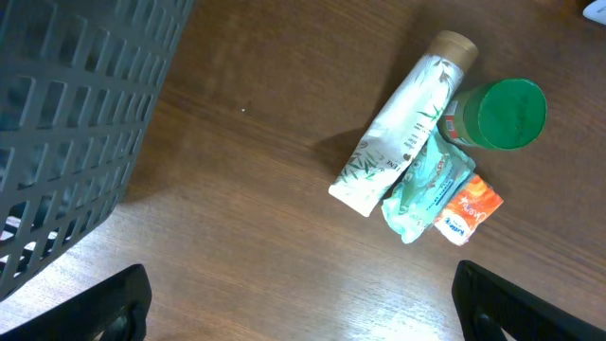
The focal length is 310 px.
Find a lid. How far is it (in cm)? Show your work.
Position in the image: (512, 113)
Endpoints: (512, 79), (512, 149)
Apparent size = 149 - 79 = 70 px
Physical size ≈ 6.4 cm
Depth = focal length * physical size / apparent size = 310 * 6.4 / 70 = 28.3 cm
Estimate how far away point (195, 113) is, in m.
0.352
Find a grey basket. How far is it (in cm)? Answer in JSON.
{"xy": [87, 50], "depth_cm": 17.3}
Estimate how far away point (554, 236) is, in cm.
39.1
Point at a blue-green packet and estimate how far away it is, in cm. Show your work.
Position in the image: (440, 170)
Endpoints: (392, 228), (456, 147)
Apparent size = sqrt((456 - 392)^2 + (228 - 147)^2) = 103 px
Physical size ≈ 11.9 cm
Depth = focal length * physical size / apparent size = 310 * 11.9 / 103 = 35.8 cm
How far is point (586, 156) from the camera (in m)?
0.376
